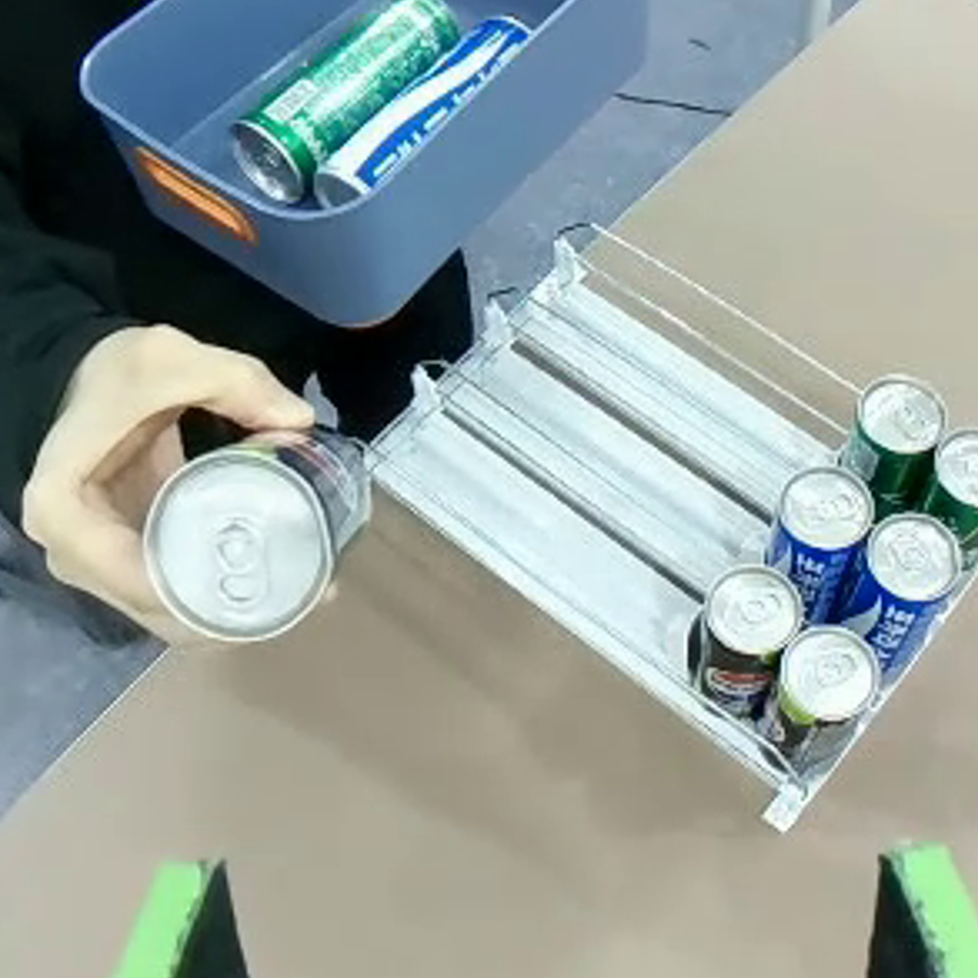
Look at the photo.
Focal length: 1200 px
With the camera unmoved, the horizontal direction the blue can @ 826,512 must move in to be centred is left.
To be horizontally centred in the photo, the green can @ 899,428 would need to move left.
